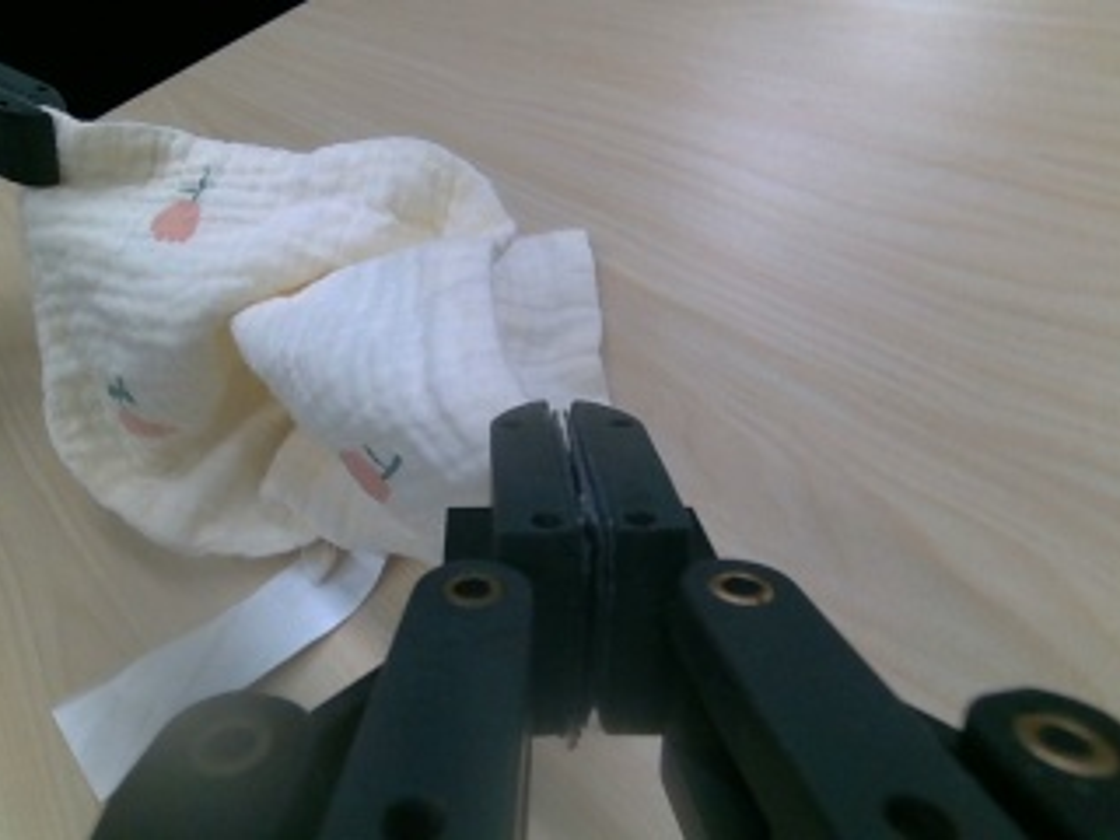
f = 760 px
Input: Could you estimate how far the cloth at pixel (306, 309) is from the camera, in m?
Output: Somewhere near 0.181 m.
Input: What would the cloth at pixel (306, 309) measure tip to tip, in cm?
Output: About 17.2 cm, I think.
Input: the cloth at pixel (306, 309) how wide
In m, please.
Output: That'd be about 0.116 m.
